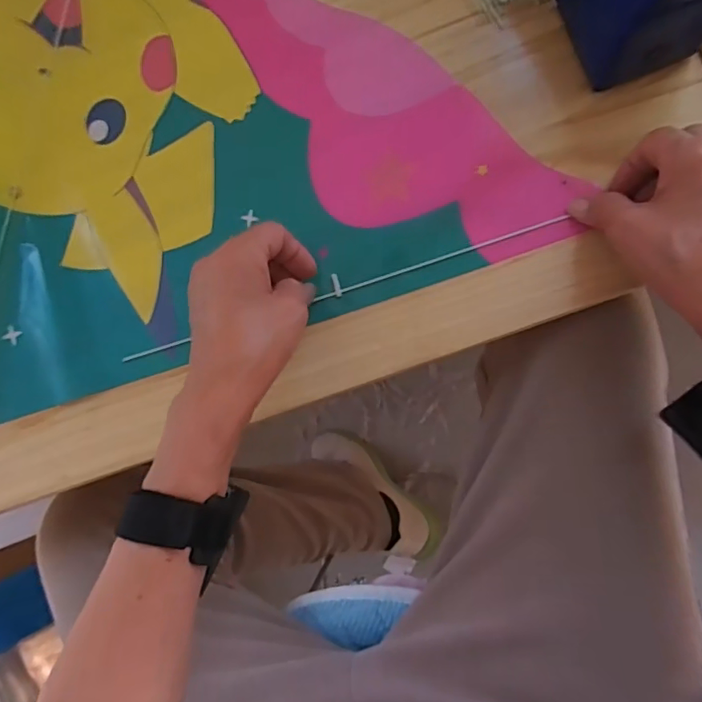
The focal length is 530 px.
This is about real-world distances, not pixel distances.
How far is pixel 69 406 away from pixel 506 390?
349mm

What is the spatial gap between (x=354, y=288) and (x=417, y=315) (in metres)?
0.05

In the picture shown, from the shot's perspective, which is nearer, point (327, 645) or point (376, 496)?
point (327, 645)

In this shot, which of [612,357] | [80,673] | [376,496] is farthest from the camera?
[376,496]

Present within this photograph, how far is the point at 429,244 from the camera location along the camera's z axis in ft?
1.26

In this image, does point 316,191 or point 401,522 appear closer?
point 316,191

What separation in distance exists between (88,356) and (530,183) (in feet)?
1.18

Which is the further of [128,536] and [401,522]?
[401,522]

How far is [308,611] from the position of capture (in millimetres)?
461

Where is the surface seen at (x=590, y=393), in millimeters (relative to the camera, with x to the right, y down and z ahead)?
(165, 29, 364)

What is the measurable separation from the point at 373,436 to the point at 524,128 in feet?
1.99

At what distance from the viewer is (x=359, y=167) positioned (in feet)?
1.29

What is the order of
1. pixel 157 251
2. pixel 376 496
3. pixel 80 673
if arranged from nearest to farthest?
pixel 80 673
pixel 157 251
pixel 376 496

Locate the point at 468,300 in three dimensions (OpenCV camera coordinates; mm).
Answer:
(83, -36, 373)

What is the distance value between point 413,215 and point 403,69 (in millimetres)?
110

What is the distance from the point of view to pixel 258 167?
405mm

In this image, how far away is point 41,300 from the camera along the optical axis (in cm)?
42.6

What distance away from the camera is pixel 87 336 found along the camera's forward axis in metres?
0.42

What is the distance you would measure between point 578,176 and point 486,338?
0.426 feet

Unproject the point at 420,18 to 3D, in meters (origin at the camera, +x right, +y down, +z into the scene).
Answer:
(0.051, -0.247, 0.390)

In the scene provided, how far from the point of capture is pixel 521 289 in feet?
1.22

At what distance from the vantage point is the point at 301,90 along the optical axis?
0.40 m

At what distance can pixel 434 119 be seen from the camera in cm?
38.2
